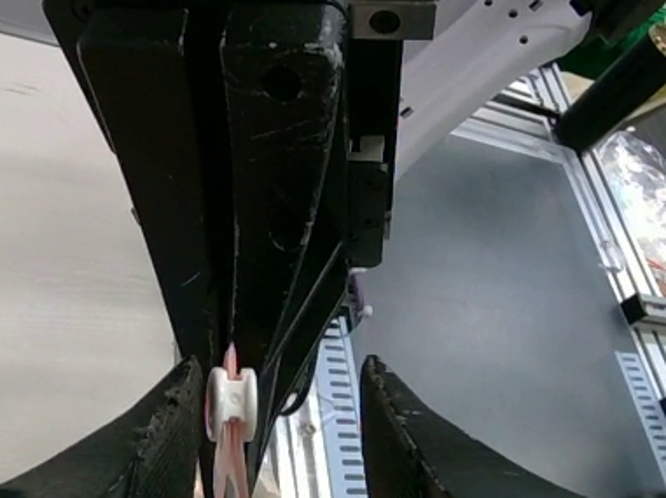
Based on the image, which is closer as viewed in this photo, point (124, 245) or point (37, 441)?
point (37, 441)

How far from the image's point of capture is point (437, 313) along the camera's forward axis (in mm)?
665

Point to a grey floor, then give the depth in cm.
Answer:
(492, 303), 71.1 cm

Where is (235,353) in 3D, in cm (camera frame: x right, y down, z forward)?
(-2.3, 2.5, 16.0)

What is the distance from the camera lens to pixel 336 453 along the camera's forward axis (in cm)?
52.4

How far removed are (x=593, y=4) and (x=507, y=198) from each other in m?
0.402

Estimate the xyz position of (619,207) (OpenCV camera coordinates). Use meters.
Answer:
(0.383, -0.055, 0.944)

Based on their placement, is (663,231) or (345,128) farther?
(663,231)

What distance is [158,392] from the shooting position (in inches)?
4.68

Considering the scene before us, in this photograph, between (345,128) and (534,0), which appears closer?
(345,128)

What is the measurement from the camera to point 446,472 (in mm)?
85

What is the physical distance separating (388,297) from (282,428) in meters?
0.185

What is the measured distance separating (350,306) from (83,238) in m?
0.236

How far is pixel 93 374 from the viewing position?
470mm

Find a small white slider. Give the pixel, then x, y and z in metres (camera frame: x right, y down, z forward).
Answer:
[229, 399], at (-0.024, 0.035, 0.154)

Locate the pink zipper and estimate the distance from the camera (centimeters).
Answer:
[229,469], 15.9 centimeters

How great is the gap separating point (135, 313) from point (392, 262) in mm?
267

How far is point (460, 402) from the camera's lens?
614mm

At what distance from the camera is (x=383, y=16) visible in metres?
0.145

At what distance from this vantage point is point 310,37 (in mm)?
121
